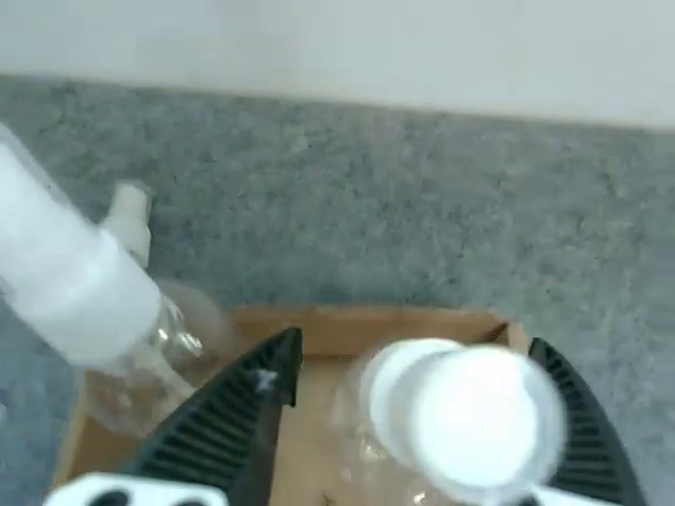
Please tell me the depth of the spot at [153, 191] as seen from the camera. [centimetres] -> about 24.8 cm
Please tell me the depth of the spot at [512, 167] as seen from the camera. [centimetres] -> about 24.5 cm
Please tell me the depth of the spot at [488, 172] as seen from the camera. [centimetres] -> about 24.4 cm
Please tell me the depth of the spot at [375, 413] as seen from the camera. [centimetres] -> about 7.7 cm
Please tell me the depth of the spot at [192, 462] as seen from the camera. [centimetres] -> about 8.1 cm
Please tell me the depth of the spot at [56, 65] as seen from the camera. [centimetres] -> about 28.7 cm
